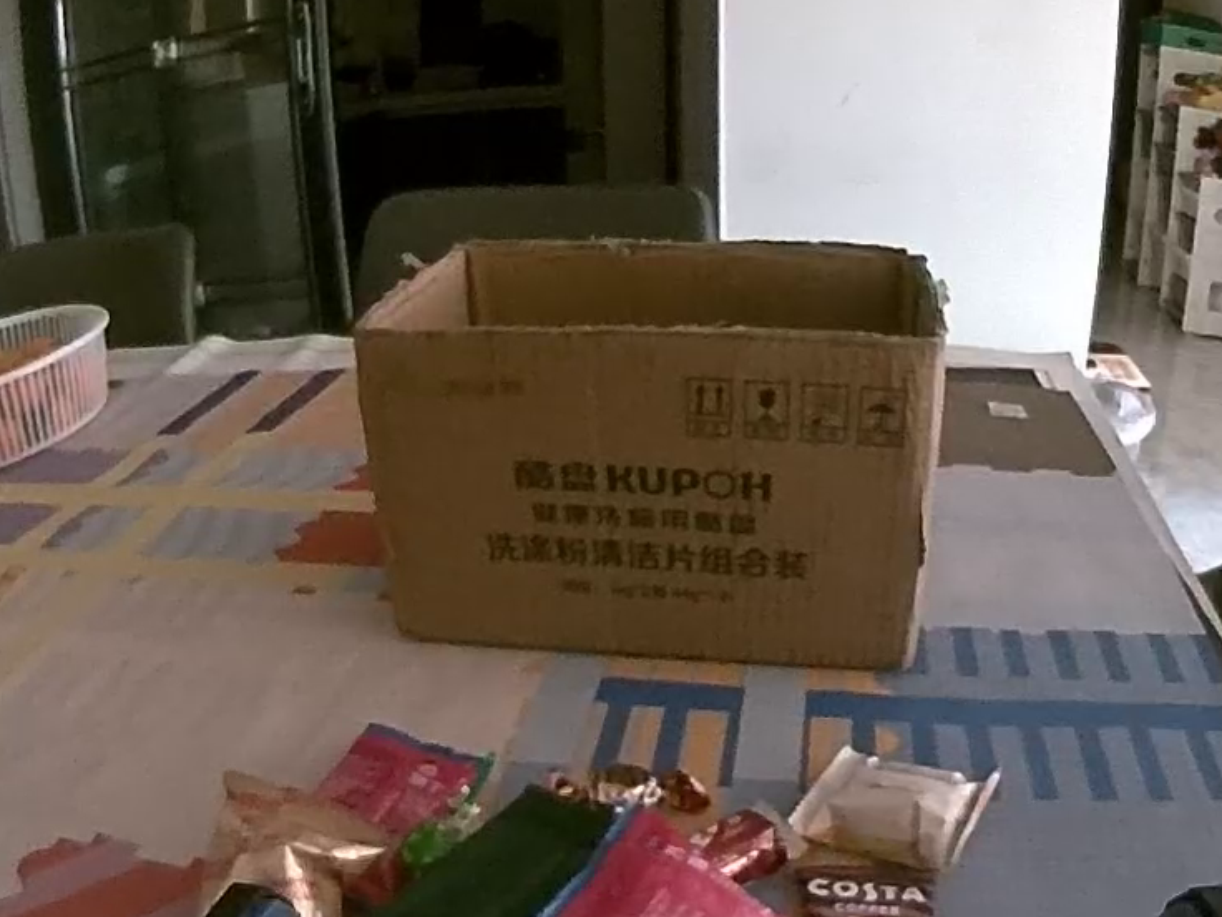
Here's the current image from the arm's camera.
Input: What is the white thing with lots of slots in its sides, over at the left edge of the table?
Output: a plastic basket
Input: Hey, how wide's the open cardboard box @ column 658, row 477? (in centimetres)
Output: roughly 23.2 centimetres
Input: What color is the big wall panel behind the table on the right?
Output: white
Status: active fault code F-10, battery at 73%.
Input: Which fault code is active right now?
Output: F-10
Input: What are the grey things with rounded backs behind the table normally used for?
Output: sitting on
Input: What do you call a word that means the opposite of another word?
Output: an antonym
